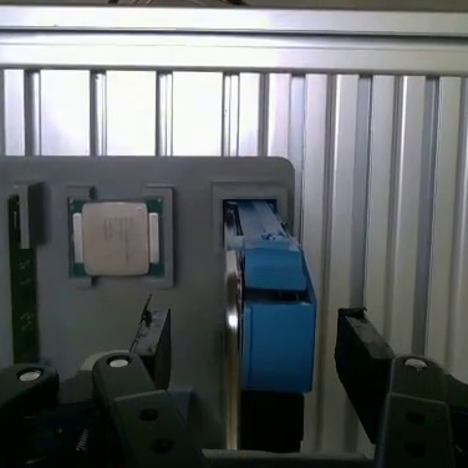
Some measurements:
Q1. Can you estimate how wide the square white-topped chip at x=113, y=225 actually is? Write numbers in words.
A1. Four centimetres

Q2. What's the depth to the square white-topped chip at x=113, y=225? Write numbers in words.
A2. Twenty-seven centimetres

